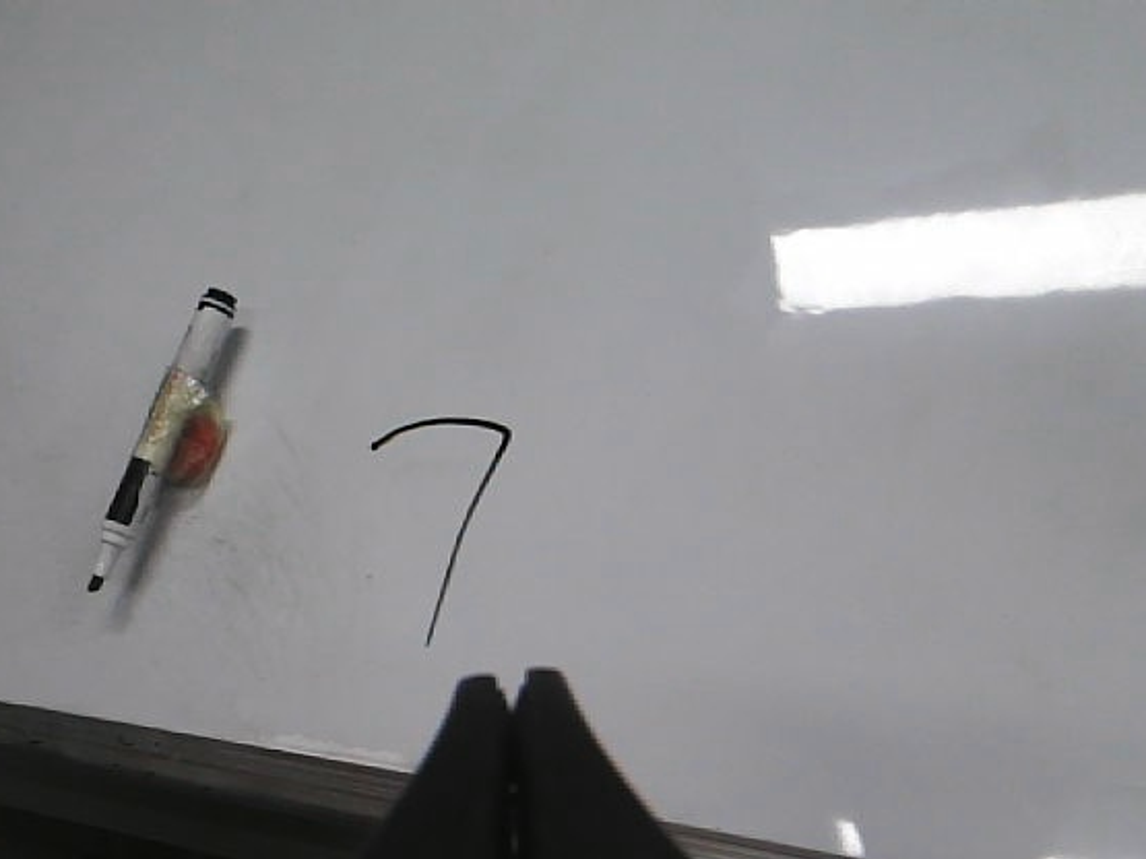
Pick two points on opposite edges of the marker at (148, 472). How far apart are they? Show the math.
Actual size ~ 13.6 cm
Endpoints: (94, 591), (231, 295)
Size in pixels = sqrt((231 - 94)**2 + (591 - 295)**2) = 326 px
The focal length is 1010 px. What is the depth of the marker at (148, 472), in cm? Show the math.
Distance from the camera = focal length * actual size / size in pixels = 1010 * 13.6 / 326 = 42.1 cm
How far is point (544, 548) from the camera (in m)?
0.36
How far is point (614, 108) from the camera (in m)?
0.41
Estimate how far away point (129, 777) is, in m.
0.40
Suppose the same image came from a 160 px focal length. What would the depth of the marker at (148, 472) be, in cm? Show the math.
Distance from the camera = focal length * actual size / size in pixels = 160 * 13.6 / 326 = 6.7 cm
